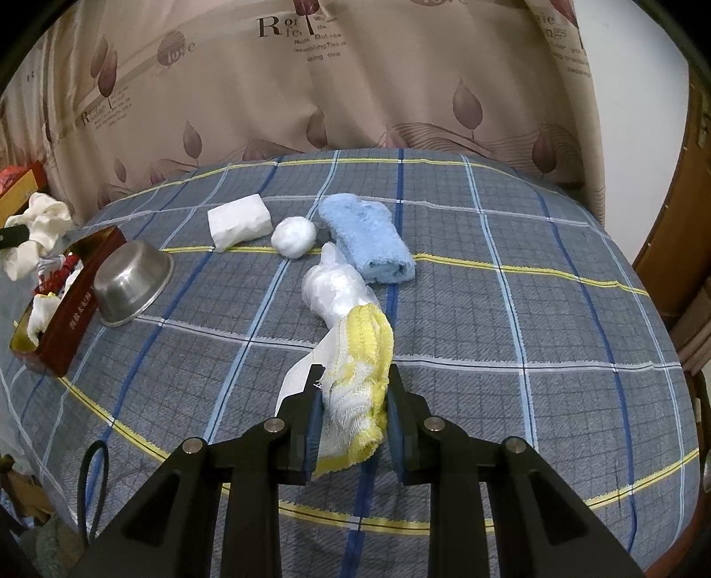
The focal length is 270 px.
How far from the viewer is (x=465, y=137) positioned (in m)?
0.39

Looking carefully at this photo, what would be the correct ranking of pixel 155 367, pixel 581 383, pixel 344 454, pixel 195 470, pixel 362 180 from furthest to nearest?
pixel 362 180 → pixel 155 367 → pixel 581 383 → pixel 344 454 → pixel 195 470

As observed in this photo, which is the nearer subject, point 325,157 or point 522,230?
point 522,230

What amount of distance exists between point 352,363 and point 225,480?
0.07 m

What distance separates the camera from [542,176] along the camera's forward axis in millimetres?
391

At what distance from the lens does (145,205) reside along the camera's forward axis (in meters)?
0.42

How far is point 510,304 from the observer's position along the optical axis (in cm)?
21.0

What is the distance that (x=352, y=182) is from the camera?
36.7 cm

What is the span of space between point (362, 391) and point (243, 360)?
12.6 centimetres

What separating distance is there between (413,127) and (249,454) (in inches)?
19.22

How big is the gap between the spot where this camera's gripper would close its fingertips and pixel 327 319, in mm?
63

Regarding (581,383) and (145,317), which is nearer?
(581,383)

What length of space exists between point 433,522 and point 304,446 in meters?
0.04

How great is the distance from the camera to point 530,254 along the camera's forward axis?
25.0cm

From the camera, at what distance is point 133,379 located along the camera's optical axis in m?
0.17

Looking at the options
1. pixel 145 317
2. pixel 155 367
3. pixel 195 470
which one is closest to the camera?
pixel 195 470

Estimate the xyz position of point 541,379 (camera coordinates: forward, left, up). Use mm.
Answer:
(160, -137, -57)

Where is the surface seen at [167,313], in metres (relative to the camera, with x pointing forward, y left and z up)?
(0.226, 0.184, -0.012)

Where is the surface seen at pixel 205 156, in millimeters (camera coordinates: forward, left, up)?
(460, 316, 308)

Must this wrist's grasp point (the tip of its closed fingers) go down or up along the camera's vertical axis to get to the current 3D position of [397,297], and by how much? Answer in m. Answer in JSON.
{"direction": "up", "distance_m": 0.040}

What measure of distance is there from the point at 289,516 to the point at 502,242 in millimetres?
312

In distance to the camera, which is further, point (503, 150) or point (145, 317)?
point (503, 150)

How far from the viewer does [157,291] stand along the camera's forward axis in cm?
24.7

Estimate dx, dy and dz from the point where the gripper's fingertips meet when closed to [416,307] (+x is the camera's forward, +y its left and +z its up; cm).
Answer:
(8.5, -4.9, 3.2)

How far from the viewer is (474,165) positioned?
36.0 cm

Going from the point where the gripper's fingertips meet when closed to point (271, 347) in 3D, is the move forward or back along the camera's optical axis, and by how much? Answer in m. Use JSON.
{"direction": "forward", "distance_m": 0.066}

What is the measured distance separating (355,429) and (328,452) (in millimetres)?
19
